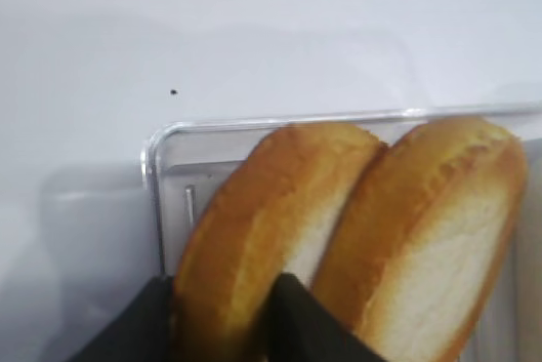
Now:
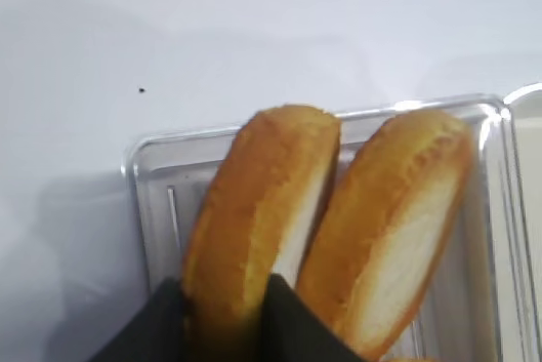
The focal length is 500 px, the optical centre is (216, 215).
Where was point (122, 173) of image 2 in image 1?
[141, 166]
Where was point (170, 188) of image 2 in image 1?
[189, 188]
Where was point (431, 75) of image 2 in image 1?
[490, 87]
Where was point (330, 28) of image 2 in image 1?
[384, 24]
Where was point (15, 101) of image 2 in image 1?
[28, 73]
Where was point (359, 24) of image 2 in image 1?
[416, 23]
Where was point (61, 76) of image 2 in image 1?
[83, 50]
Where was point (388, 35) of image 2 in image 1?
[447, 39]
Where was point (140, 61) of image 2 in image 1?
[173, 41]
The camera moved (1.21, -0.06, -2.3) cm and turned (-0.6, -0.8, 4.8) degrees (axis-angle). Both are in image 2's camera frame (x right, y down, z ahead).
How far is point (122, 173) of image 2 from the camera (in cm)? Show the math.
In image 1: (141, 166)
Lens distortion: small
Corrected for the turn = (141, 166) rotated by (0.6, 0.8, -4.8) degrees = (144, 167)
Disparity in x = 144 - 122 = 22 px
Pixels from centre = 144 - 216 = -72 px
Depth = (focal length × move right - pixels from centre × move ahead) / disparity = (500 × 1.21 - (-72) × (-2.3)) / 22 = (605 - 165.6) / 22 = 439.4 / 22 = 20.0 cm
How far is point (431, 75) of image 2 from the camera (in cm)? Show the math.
In image 1: (490, 87)
Lens distortion: small
Corrected for the turn = (490, 87) rotated by (0.6, 0.8, -4.8) degrees = (488, 57)
Disparity in x = 488 - 431 = 57 px
Pixels from centre = 488 - 216 = 272 px
Depth = (focal length × move right - pixels from centre × move ahead) / disparity = (500 × 1.21 - 272 × (-2.3)) / 57 = (605 - (-625.6)) / 57 = 1230.6 / 57 = 21.6 cm
